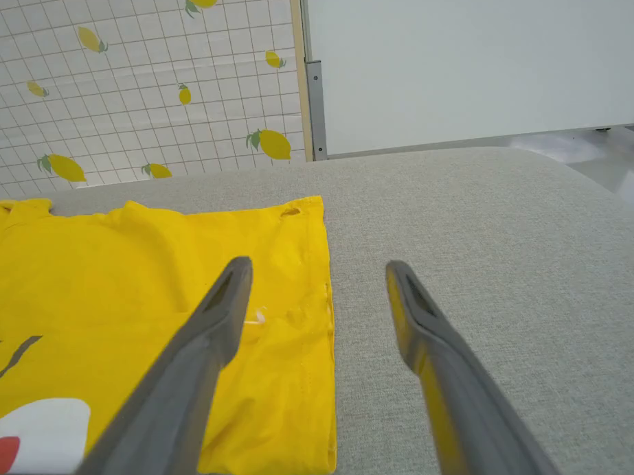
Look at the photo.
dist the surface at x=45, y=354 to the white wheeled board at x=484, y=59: 117.9 cm
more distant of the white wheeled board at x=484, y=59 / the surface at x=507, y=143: the surface at x=507, y=143
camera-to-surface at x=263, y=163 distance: 93.1 cm
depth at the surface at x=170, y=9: 70.4 cm
